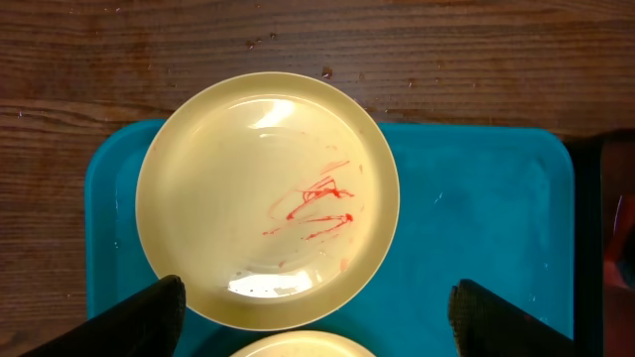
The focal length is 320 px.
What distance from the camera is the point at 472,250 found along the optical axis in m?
0.297

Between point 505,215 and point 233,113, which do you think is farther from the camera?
point 505,215

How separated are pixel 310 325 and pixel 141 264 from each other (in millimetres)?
139

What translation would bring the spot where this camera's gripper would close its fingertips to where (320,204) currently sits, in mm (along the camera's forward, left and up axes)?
(157, -3, 14)

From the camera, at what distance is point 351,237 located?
0.856 feet

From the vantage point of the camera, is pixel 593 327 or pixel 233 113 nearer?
pixel 233 113

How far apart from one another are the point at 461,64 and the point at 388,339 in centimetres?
25.6

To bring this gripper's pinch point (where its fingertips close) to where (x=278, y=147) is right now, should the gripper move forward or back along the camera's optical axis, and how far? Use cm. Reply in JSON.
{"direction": "forward", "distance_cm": 14.5}

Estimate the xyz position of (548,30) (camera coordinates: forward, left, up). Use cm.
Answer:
(31.5, -22.7, 14.7)

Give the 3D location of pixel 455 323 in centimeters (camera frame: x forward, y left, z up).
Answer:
(9.3, -4.0, -4.2)

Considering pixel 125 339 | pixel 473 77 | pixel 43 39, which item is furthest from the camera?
pixel 473 77

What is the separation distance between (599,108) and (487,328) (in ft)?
1.225

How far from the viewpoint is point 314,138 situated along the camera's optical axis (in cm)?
24.5

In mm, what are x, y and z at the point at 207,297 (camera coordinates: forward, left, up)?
(231, 80, -85)

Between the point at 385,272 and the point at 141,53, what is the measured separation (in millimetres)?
260

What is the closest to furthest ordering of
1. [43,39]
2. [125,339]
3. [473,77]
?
[125,339], [43,39], [473,77]

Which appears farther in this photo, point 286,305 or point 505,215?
point 505,215

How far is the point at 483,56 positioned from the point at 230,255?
0.285 metres

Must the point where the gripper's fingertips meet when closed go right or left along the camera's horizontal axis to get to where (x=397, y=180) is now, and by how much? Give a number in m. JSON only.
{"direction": "right", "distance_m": 0.061}

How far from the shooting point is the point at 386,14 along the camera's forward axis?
0.910ft

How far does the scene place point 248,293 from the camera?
24.4 cm

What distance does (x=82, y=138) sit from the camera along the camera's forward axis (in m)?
0.228

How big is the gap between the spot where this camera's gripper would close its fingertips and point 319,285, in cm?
16.9

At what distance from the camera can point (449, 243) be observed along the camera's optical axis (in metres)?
0.291

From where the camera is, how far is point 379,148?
244 millimetres

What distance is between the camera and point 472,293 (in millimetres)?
84

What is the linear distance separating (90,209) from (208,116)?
10.6 centimetres
